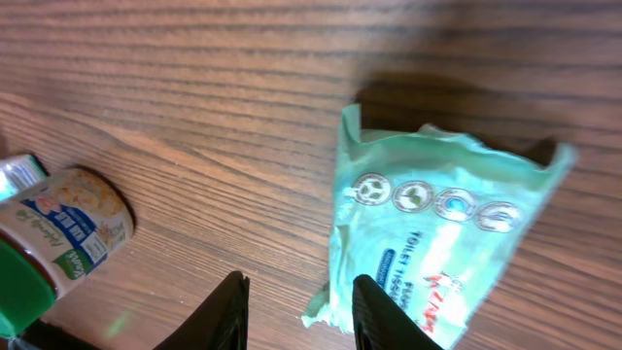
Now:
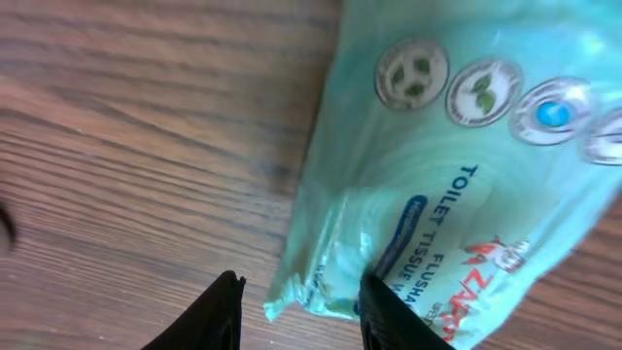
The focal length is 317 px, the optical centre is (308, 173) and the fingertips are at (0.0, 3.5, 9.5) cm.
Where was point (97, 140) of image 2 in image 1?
[186, 169]
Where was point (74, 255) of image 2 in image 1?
[169, 240]
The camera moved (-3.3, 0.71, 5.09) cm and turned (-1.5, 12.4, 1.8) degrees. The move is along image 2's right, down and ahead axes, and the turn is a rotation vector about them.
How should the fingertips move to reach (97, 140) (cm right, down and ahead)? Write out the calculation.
Match in image 1: (186, 169)
Lens distortion: small
Without the rotation = (186, 169) rotated by (1.5, -12.4, -1.8) degrees = (98, 165)
Parallax in y = 165 - 140 = 25 px
Pixels from centre = 165 - 173 = -8 px
Depth = (focal length * move down - pixels from centre * move ahead) / parallax = (317 * 0.71 - (-8) * 5.09) / 25 = (225.07 - (-40.72)) / 25 = 265.79 / 25 = 10.6 cm
Right of the camera = (x - centre x) * depth / focal length = (97 - 308) * 10.6 / 317 = -7.1 cm
Down from the camera = (y - centre y) * depth / focal length = (140 - 173) * 10.6 / 317 = -1.1 cm
Offset = (right, down, depth) - fingertips = (-7.1, -1.1, 10.6) - (0.0, 3.5, 9.5) = (-7.1, -4.6, 1.1) cm
Would the fingertips close on that exact spot? no
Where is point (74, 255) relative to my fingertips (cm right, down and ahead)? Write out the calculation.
Match in image 1: (169, 240)
Lens distortion: small
Without the rotation = (169, 240) rotated by (1.5, -12.4, -1.8) degrees = (81, 246)
Parallax in y = 246 - 255 = -9 px, too small to triangulate
Depth ~ 14.8 cm
Right of the camera ~ -11.1 cm
Down from the camera ~ 3.9 cm
Offset = (right, down, depth) - fingertips = (-11.1, 3.9, 14.8) - (0.0, 3.5, 9.5) = (-11.1, 0.4, 5.3) cm
Would the fingertips close on that exact spot? no
